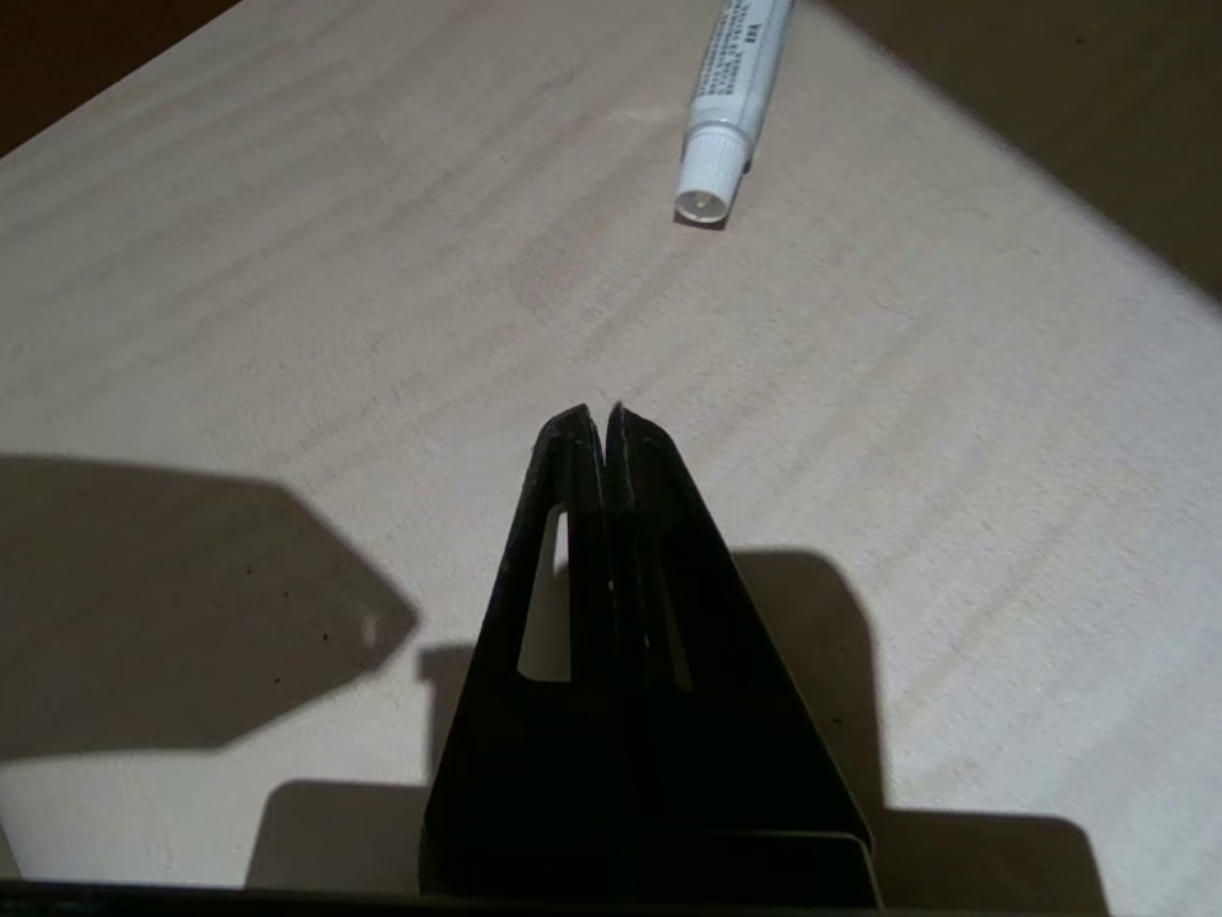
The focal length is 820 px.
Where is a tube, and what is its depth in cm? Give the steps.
Position in the image: (726, 116)
Edge pixels: (692, 99), (764, 118)
Apparent span = √((764 − 692)² + (118 − 99)²) = 74 px
Physical span ≈ 1.2 cm
Distance from the camera = focal length × physical span ÷ apparent span = 820 × 1.2 ÷ 74 = 13.3 cm
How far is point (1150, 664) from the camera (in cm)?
10.2
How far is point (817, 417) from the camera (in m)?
0.122
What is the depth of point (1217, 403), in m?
0.113
